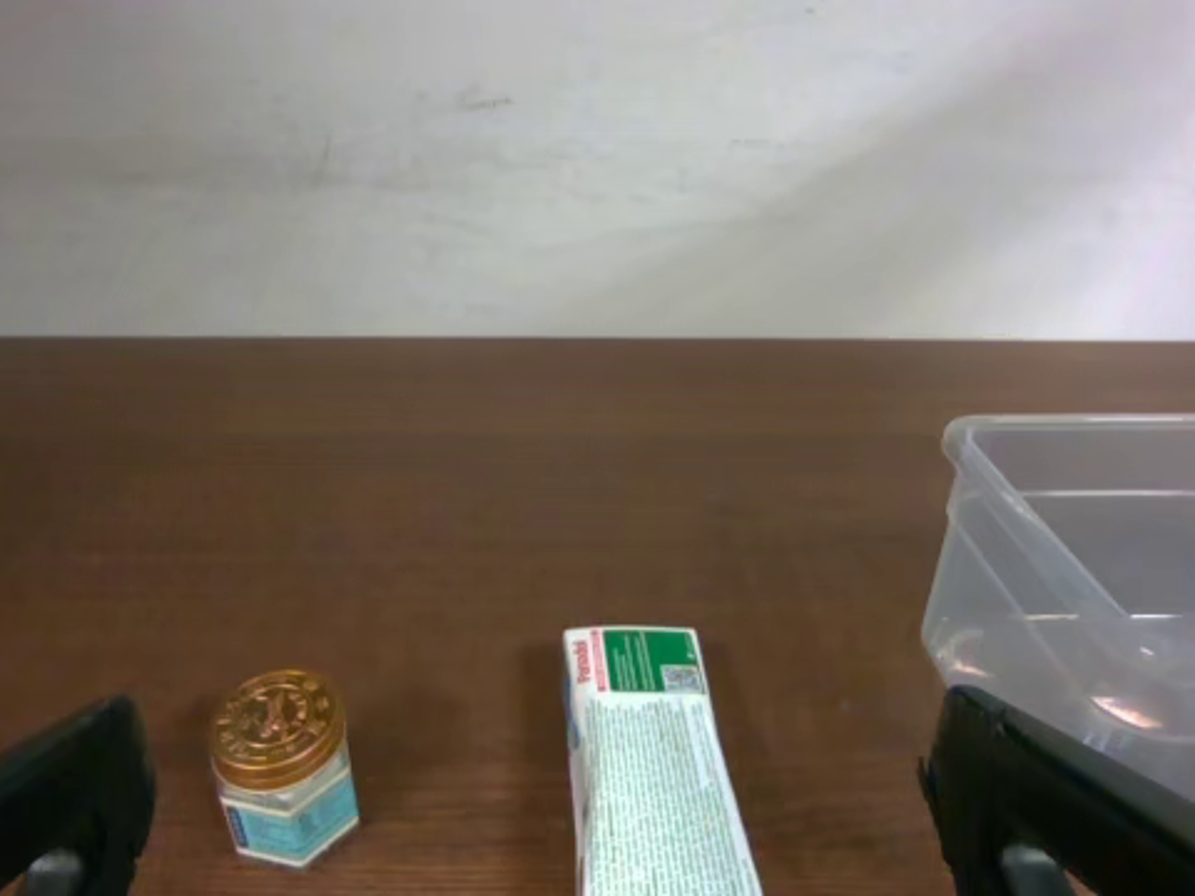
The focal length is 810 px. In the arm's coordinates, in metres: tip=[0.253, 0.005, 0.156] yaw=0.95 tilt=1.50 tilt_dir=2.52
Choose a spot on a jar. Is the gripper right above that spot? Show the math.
Jar: pixel (282, 762)
Spot straight below the gripper: below the image
Offset right in the image ≈ -0.076 m
Offset up in the image ≈ 0.093 m
Image right, in the arm's axes = (cos(yaw), sin(yaw)) = (cos(0.95), sin(0.95)) = (0.582, 0.813)
Image up, in the arm's axes = (-sin(yaw), cos(yaw)) = (-0.813, 0.582)
Move = offset right × image right + offset up × image up = -0.076 × (0.582, 0.813) + 0.093 × (-0.813, 0.582) = (-0.120, -0.008) m
Goal = tip + move = (0.253, 0.005) + (-0.120, -0.008) = (0.133, -0.003) m
Distance to move = √((-0.120)² + (-0.008)²) = 0.120 m
Lined up (within 0.02 m)? 0.120 ≥ 0.02, so no
